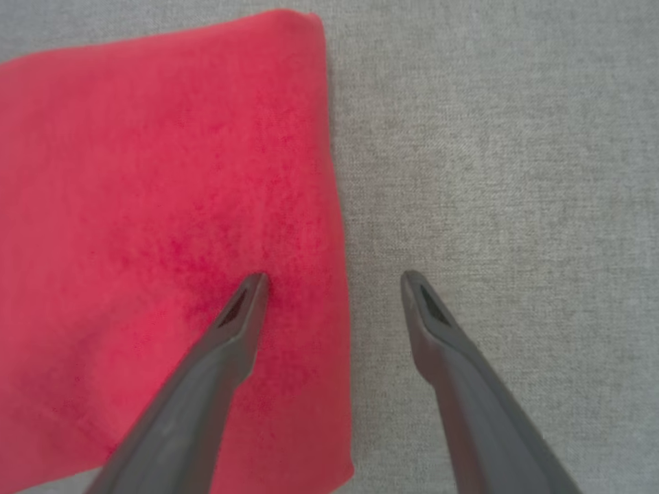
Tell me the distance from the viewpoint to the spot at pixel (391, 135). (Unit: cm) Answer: About 13 cm.
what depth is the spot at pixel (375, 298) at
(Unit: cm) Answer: About 12 cm.
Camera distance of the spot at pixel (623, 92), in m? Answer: About 0.12 m.
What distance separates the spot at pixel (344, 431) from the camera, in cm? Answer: About 11 cm.
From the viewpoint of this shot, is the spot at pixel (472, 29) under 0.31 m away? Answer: Yes.
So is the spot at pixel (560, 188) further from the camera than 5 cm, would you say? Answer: Yes.
